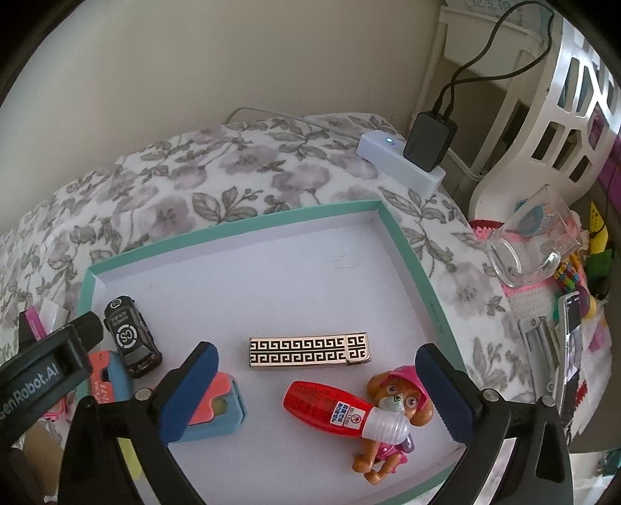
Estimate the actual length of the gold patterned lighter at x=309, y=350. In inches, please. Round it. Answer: I'd put the gold patterned lighter at x=309, y=350 at 3 in.
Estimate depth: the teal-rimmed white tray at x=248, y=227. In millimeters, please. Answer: It's roughly 192 mm from the lens.
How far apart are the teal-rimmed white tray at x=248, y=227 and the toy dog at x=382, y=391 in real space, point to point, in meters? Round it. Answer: The distance is about 0.16 m.
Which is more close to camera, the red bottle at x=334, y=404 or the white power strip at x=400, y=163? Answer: The red bottle is nearer the lens.
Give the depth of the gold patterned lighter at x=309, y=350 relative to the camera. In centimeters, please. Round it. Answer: Around 15 cm.
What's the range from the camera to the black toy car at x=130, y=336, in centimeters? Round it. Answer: Looks like 13 cm.
